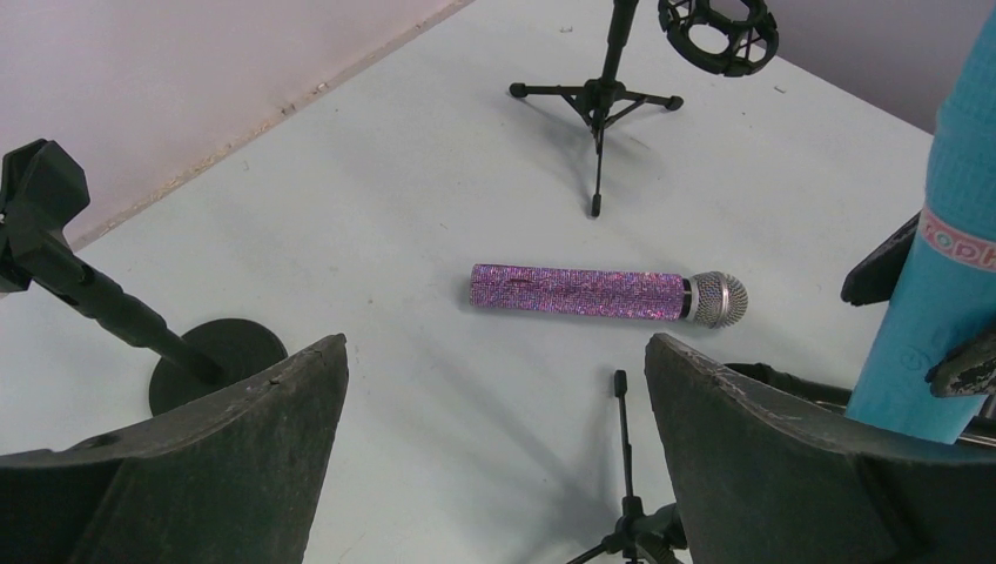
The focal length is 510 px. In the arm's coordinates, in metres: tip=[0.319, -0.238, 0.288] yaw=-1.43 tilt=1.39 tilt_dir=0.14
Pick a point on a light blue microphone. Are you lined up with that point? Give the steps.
Light blue microphone: pixel (942, 304)
Where the gripper would land, going straight down: (499, 487)
Error right in the picture ≈ 0.127 m
Error up in the picture ≈ 0.007 m
Picture right, in the arm's axes = (cos(yaw), sin(yaw)) = (cos(-1.43), sin(-1.43)) = (0.140, -0.990)
Picture up, in the arm's axes = (-sin(yaw), cos(yaw)) = (0.990, 0.140)
Move = error right × picture right + error up × picture up = 0.127 × (0.140, -0.990) + 0.007 × (0.990, 0.140) = (0.025, -0.125) m
Target = tip + move = (0.319, -0.238) + (0.025, -0.125) = (0.344, -0.363) m
Distance to move = √(0.025² + (-0.125)²) = 0.127 m
Lined up (within 0.02 m)? 0.127 ≥ 0.02, so no
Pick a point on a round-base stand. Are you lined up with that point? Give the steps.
Round-base stand: pixel (236, 341)
Where the gripper would land, going straight down: (499, 487)
Error right in the picture ≈ -0.223 m
Error up in the picture ≈ 0.112 m
Picture right, in the arm's axes = (cos(yaw), sin(yaw)) = (cos(-1.43), sin(-1.43)) = (0.140, -0.990)
Picture up, in the arm's axes = (-sin(yaw), cos(yaw)) = (0.990, 0.140)
Move = error right × picture right + error up × picture up = -0.223 × (0.140, -0.990) + 0.112 × (0.990, 0.140) = (0.080, 0.236) m
Target = tip + move = (0.319, -0.238) + (0.080, 0.236) = (0.399, -0.002) m
Distance to move = √(0.080² + 0.236²) = 0.249 m
Lined up (within 0.02 m)? 0.249 ≥ 0.02, so no
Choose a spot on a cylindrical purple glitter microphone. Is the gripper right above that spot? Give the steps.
Cylindrical purple glitter microphone: pixel (654, 296)
Where the gripper would land, going straight down: (499, 487)
Error right in the picture ≈ 0.132 m
Error up in the picture ≈ 0.145 m
Picture right, in the arm's axes = (cos(yaw), sin(yaw)) = (cos(-1.43), sin(-1.43)) = (0.140, -0.990)
Picture up, in the arm's axes = (-sin(yaw), cos(yaw)) = (0.990, 0.140)
Move = error right × picture right + error up × picture up = 0.132 × (0.140, -0.990) + 0.145 × (0.990, 0.140) = (0.162, -0.110) m
Target = tip + move = (0.319, -0.238) + (0.162, -0.110) = (0.481, -0.348) m
Distance to move = √(0.162² + (-0.110)²) = 0.196 m
Lined up (within 0.02 m)? 0.196 ≥ 0.02, so no
